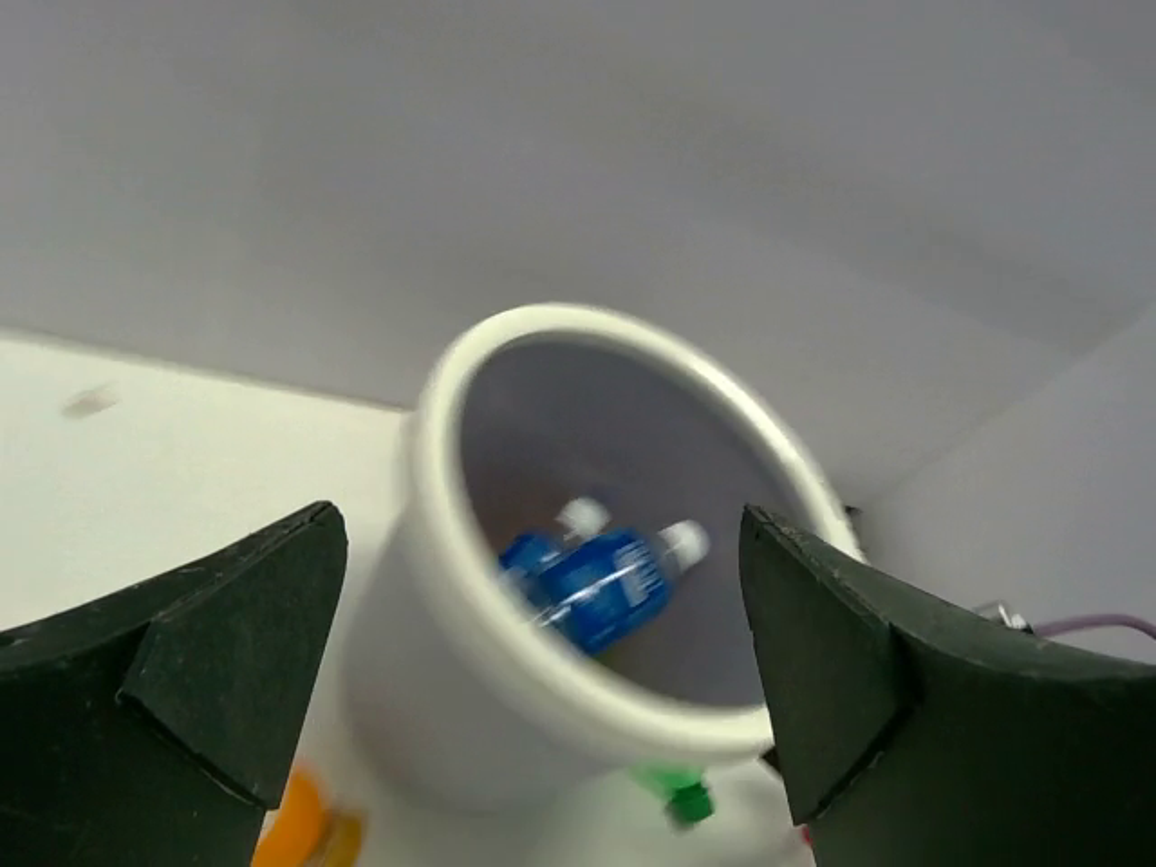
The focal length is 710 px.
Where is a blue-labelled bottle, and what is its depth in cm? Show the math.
Location: (611, 586)
Opposite edges: (596, 538), (649, 620)
Size in pixels = √((649 − 596)² + (620 − 538)²) = 98 px
True size ≈ 5.9 cm
Depth = focal length × true size / size in pixels = 710 × 5.9 / 98 = 42.7 cm
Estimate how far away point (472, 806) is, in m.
0.445
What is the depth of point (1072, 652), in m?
0.074
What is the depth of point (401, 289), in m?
0.556
